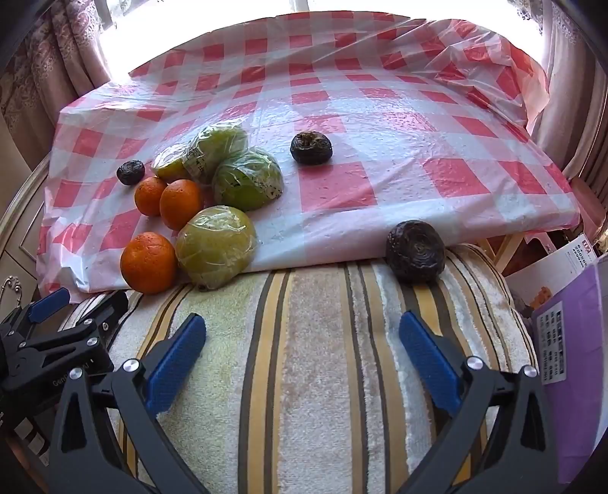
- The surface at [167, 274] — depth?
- Looks like 5 inches.
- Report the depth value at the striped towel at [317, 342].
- Depth: 4 inches.
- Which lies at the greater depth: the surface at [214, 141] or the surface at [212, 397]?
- the surface at [214, 141]
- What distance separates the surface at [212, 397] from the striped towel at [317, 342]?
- Just about 2 inches.
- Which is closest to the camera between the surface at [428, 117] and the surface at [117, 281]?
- That would be the surface at [117, 281].
